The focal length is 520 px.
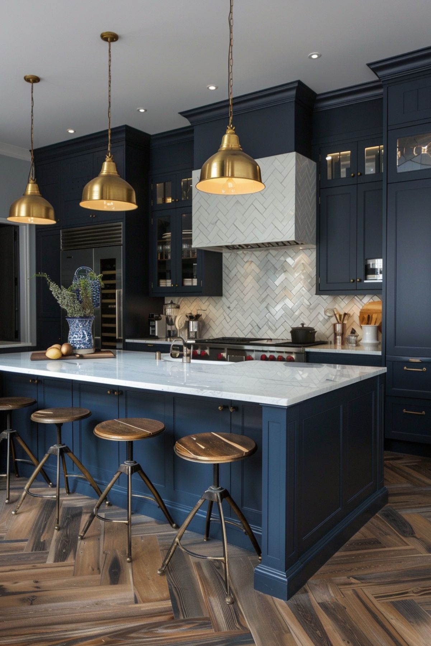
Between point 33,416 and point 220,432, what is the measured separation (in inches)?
46.9

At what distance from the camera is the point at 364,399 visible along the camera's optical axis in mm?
2988

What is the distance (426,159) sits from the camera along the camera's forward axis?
13.4ft

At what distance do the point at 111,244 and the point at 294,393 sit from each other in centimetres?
401

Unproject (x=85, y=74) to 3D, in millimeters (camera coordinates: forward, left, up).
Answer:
(4293, 1069, 2052)

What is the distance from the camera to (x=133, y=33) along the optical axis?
3664mm

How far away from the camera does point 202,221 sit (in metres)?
5.26

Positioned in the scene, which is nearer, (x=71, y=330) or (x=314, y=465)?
(x=314, y=465)

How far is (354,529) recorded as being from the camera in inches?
113

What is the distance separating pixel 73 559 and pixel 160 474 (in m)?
0.67

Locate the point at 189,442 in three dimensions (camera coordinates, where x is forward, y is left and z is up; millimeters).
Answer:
(2426, 122, -557)

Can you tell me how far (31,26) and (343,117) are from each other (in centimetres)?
272

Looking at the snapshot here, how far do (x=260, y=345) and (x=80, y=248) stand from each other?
2635 millimetres

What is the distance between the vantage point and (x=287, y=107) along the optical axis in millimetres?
4633

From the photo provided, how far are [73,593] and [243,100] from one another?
13.7 feet

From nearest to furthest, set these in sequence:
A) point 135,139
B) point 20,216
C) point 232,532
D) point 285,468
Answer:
point 285,468
point 232,532
point 20,216
point 135,139

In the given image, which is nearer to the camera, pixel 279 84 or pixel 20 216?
pixel 20 216

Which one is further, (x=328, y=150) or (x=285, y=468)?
(x=328, y=150)

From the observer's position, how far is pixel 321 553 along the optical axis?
2.50 m

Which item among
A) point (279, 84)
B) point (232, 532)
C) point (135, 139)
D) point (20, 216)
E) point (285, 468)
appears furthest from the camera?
point (135, 139)

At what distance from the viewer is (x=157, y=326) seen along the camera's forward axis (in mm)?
6004

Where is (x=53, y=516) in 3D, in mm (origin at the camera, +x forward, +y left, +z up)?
(3117, 970, -1161)

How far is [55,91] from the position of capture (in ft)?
15.2
